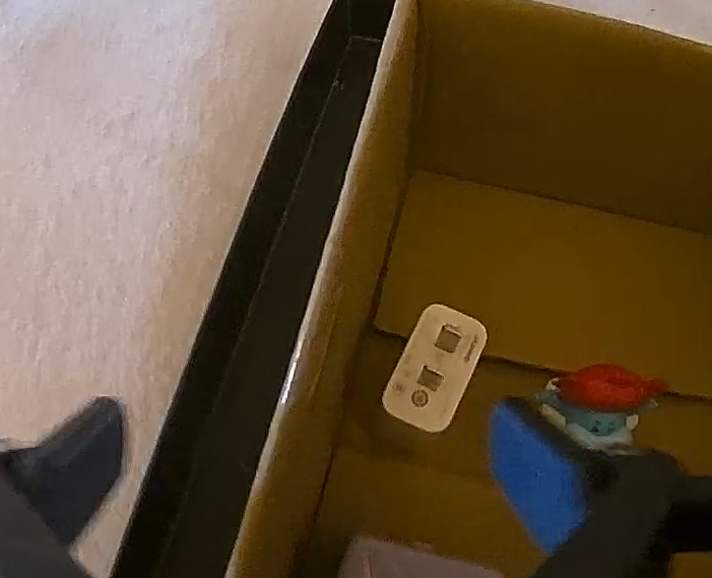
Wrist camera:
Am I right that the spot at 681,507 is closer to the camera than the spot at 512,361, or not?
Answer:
yes
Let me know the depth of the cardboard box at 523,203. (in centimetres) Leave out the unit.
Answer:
28.2
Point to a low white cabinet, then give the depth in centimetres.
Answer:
no low white cabinet in this image
